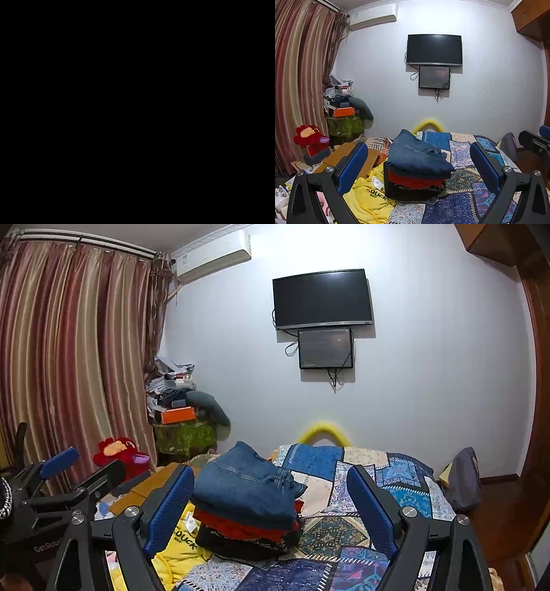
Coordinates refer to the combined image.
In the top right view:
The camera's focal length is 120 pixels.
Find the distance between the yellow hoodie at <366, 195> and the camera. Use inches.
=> about 15.5 inches
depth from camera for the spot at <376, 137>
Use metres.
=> about 1.830 metres
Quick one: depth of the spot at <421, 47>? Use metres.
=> about 1.408 metres
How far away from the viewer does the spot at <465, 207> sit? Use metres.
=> about 0.313 metres
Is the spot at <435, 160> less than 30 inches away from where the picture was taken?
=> yes
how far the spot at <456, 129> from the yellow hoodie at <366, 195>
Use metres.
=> about 1.433 metres
